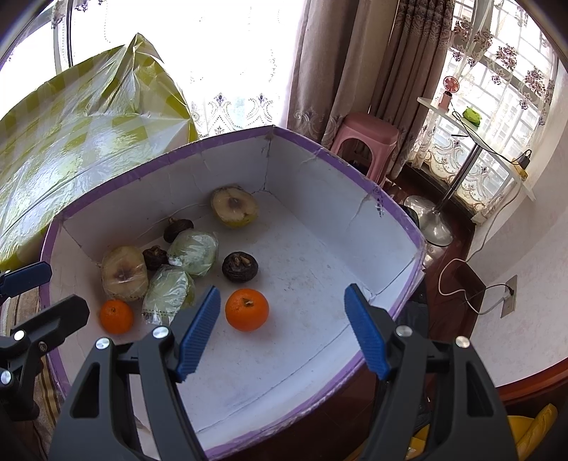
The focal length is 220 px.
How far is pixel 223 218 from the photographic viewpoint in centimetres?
26.3

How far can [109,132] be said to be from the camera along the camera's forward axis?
24.4cm

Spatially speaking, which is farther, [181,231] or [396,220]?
[181,231]

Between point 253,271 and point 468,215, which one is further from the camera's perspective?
point 468,215

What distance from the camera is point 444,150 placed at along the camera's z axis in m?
1.189

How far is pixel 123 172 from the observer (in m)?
0.176

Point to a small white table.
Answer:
(476, 142)

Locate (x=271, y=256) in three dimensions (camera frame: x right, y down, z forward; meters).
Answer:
(-0.014, 0.029, 0.277)

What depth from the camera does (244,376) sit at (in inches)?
7.27

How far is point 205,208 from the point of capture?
297 millimetres

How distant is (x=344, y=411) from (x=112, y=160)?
2.902ft

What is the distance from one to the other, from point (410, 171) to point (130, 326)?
175.4 cm

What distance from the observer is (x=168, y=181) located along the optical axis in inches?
8.88

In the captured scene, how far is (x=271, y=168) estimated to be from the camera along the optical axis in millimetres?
314

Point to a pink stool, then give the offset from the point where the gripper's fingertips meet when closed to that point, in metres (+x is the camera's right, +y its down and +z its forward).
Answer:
[366, 137], offset (0.392, -0.495, 0.782)

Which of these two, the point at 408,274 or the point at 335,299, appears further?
the point at 335,299

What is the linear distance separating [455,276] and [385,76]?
1.267 metres

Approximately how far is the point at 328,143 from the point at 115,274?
1101 mm

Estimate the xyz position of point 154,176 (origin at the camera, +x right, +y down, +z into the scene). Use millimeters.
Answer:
(-144, -64, 207)
